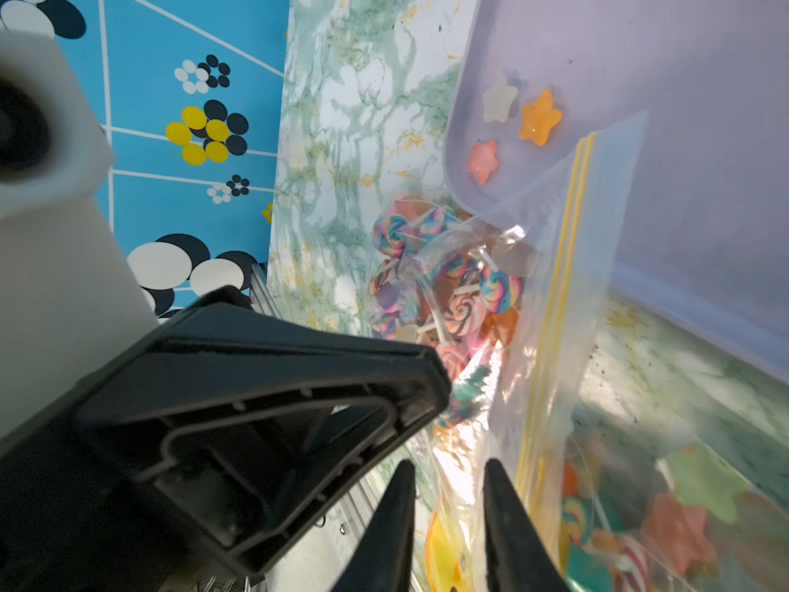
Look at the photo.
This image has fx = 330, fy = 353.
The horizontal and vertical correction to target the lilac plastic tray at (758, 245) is 10.3 cm right and 5.2 cm up.
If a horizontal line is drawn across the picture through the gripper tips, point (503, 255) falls above it.
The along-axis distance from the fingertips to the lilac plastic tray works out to 4.0 cm.
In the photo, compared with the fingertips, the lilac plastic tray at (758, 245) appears higher.
